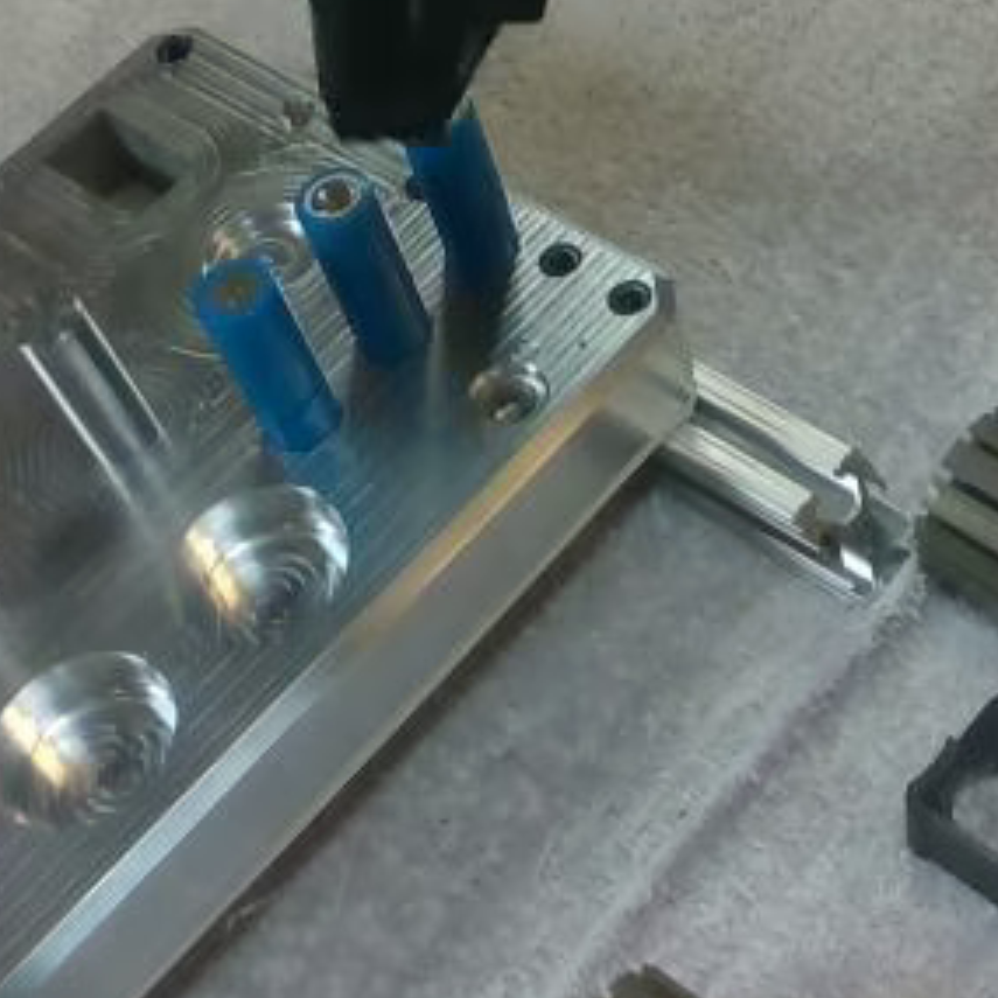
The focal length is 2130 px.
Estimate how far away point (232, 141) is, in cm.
52.0
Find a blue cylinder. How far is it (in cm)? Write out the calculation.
Position in the image: (243, 306)
Opposite edges: (218, 264), (314, 447)
Size in the image = sqrt((314 - 218)^2 + (447 - 264)^2) = 207 px
Actual size: about 4.6 cm
Distance from the camera = focal length * actual size / size in the image = 2130 * 4.6 / 207 = 47.3 cm
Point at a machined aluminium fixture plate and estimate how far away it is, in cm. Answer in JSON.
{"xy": [47, 653], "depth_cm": 44.7}
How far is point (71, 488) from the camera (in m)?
0.469
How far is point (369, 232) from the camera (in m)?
0.446
